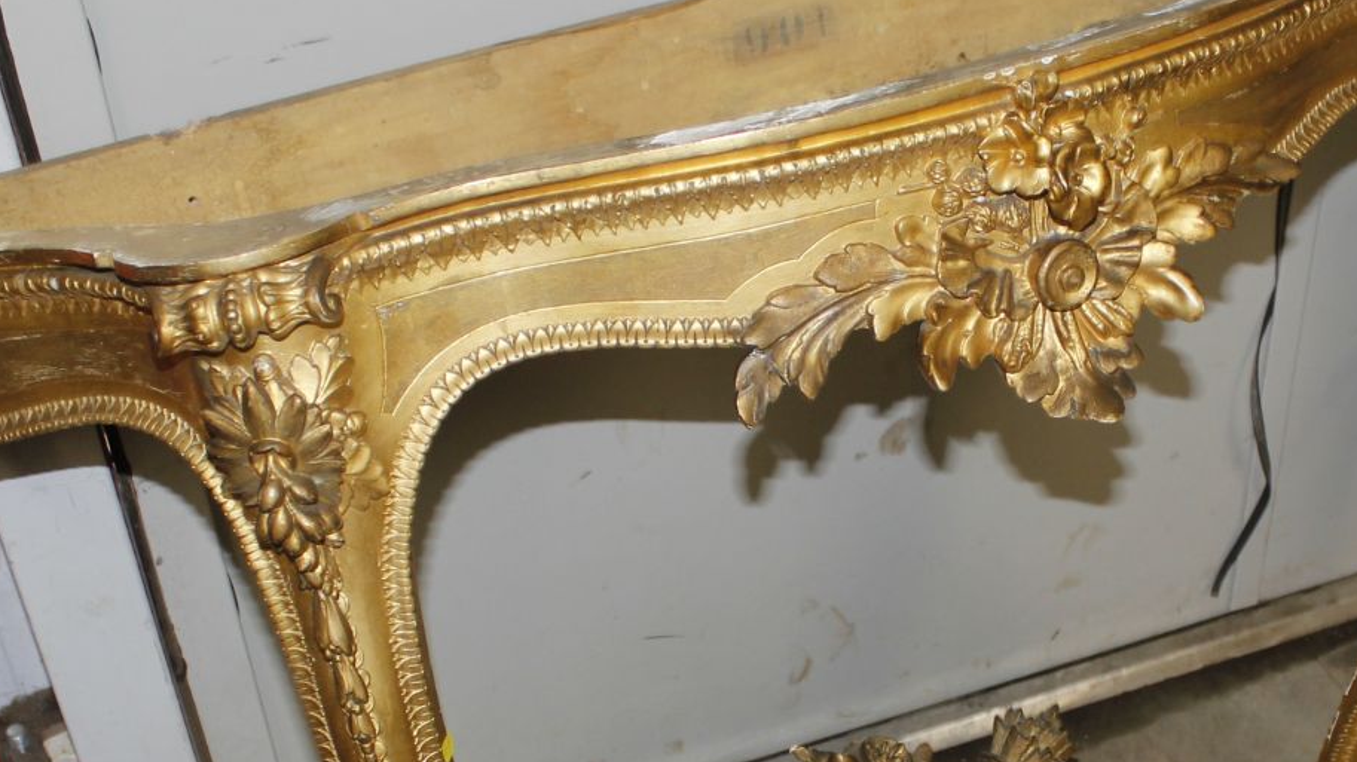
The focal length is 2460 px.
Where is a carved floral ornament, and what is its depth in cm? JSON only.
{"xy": [1026, 259], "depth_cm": 139.1}
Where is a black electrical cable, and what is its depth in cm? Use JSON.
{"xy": [1259, 410], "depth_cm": 217.5}
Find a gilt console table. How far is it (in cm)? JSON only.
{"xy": [772, 244], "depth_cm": 135.7}
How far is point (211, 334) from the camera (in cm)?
127.0
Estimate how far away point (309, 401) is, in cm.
130.2
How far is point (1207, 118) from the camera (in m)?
1.433
